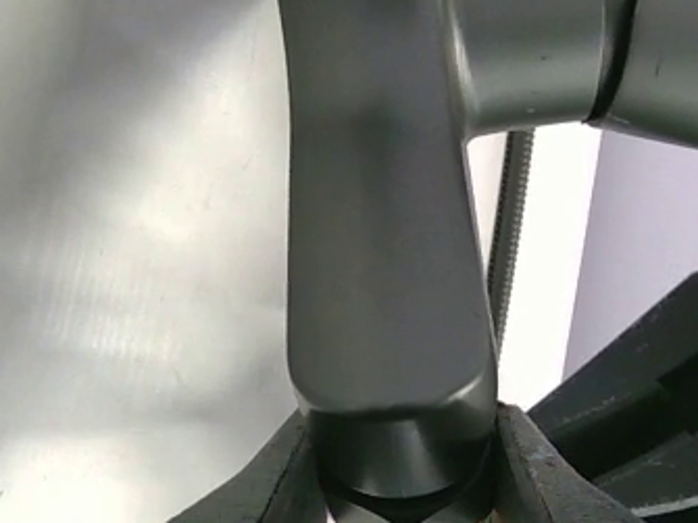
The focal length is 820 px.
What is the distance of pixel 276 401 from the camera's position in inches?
9.37

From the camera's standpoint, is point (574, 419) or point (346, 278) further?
point (574, 419)

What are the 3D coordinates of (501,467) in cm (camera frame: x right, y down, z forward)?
(2.5, 3.4, 13.1)

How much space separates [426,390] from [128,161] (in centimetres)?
8.6

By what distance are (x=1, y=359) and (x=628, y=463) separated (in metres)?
0.166

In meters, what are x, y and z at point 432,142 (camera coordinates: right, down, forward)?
(0.013, -0.018, 0.130)

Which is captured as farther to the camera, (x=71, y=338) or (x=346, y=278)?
(x=71, y=338)

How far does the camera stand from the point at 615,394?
8.66 inches

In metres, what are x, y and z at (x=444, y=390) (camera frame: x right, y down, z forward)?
(0.014, 0.018, 0.115)

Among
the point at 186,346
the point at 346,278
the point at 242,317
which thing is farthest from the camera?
the point at 242,317

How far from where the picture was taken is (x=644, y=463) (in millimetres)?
202

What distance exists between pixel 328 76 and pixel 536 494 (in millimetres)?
72

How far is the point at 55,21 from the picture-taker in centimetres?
14.8

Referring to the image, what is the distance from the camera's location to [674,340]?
0.230 metres

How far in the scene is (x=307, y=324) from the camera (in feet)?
0.402

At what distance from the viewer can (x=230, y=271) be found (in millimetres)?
208

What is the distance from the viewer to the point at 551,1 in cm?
13.9

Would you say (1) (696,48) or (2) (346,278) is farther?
(1) (696,48)

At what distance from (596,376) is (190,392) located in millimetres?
111

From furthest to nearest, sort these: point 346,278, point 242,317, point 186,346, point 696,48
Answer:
1. point 242,317
2. point 186,346
3. point 696,48
4. point 346,278

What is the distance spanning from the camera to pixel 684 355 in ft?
0.743

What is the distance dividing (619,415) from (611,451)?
1.1 cm

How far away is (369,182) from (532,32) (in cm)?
4.1
